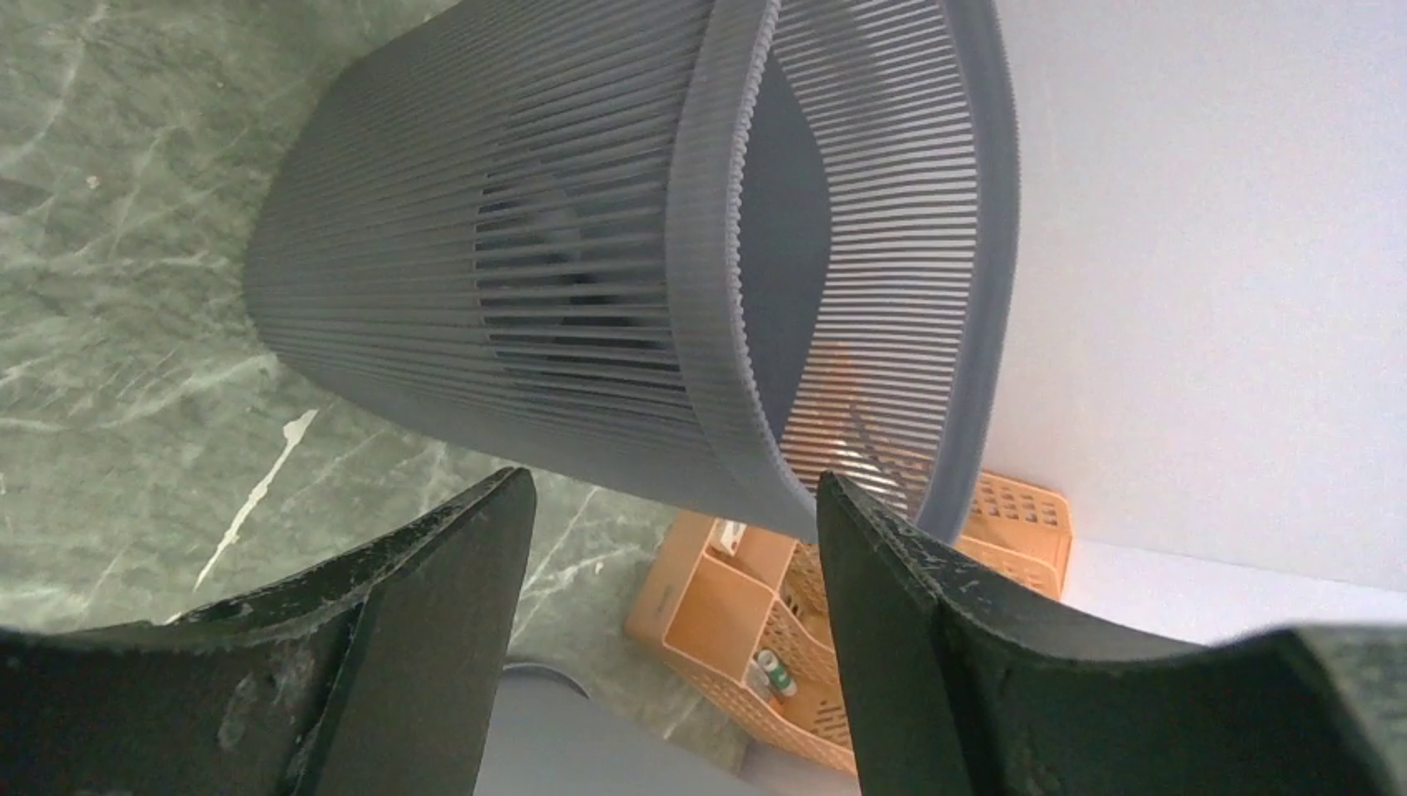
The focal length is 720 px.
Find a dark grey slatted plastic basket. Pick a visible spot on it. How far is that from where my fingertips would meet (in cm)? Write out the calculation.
Where the fingertips would meet: at (672, 486), depth ≈ 14.9 cm
Dark grey slatted plastic basket: at (498, 251), depth ≈ 21.1 cm
Forward = object depth − fingertip depth = 21.1 − 14.9 = 6.2 cm
Right of the fingertips ≈ -5.4 cm
Down from the fingertips ≈ -6.2 cm
Total distance = √(forward² + right² + down²) = √(6.2² + (-5.4)² + (-6.2)²) = 10.3 cm
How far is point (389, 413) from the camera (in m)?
0.365
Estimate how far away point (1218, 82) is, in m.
0.361
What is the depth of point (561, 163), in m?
0.195
